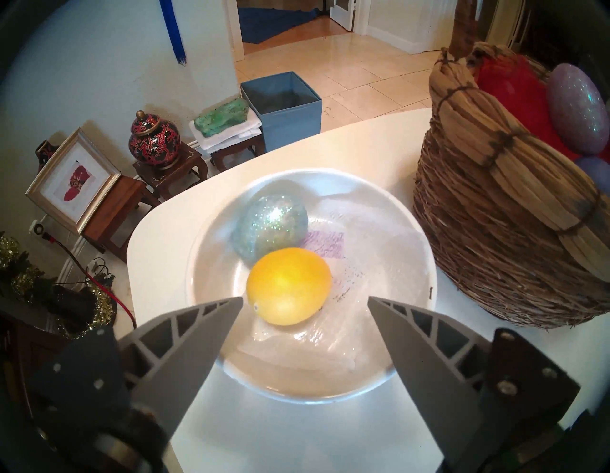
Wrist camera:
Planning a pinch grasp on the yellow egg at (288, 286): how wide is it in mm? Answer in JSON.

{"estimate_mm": 45}

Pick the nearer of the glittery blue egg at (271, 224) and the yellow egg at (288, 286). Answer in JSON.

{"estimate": "yellow egg"}

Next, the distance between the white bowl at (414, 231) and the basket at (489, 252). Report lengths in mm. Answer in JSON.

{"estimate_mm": 43}

